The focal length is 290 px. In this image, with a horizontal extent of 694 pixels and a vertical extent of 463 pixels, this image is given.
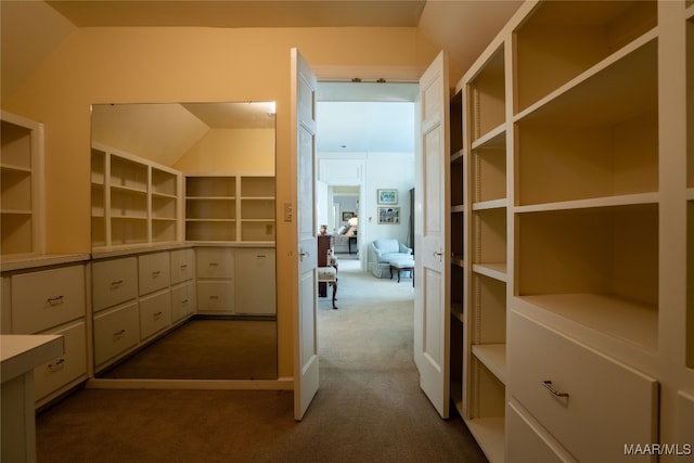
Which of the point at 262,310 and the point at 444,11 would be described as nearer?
the point at 444,11

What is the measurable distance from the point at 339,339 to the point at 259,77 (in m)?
2.41

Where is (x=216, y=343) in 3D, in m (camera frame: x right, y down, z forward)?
(-1.03, 0.88, 2.24)

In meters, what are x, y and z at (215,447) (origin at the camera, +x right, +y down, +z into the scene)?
(-0.68, 1.11, 1.47)

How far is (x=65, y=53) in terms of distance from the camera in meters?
2.05

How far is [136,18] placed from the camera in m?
1.98

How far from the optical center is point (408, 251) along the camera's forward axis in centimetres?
646

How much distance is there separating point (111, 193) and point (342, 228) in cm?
1025

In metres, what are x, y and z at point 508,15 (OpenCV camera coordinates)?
(0.86, -1.15, 1.53)

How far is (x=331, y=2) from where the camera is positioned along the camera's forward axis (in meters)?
1.83

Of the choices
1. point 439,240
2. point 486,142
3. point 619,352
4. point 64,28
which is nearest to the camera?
point 619,352

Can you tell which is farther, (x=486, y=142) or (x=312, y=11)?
(x=312, y=11)

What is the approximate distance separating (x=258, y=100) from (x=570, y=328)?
2139 millimetres

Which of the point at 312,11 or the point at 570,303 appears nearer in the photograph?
the point at 570,303

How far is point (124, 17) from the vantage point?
77.5 inches

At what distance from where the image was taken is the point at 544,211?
111cm

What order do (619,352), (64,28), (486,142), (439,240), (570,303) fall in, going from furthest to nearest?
(64,28)
(439,240)
(486,142)
(570,303)
(619,352)

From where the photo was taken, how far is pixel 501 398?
1.53 meters

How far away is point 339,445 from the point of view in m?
1.48

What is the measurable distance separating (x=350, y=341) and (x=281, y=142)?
1.98 m

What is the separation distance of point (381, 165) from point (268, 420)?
19.4ft

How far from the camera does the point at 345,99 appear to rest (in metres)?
2.63

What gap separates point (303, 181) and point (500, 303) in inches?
51.7
